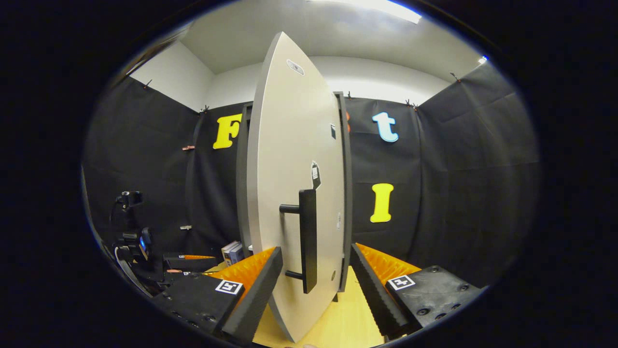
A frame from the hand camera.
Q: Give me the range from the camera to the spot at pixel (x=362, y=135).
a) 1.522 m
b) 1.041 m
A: b)
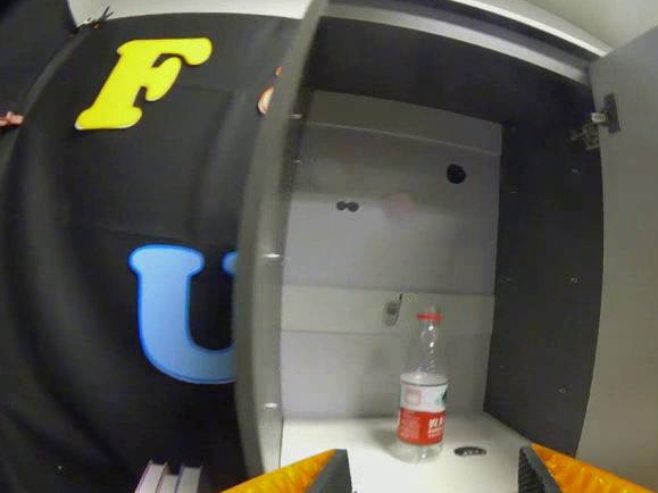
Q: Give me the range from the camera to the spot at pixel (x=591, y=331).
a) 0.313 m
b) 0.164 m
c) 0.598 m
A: a)
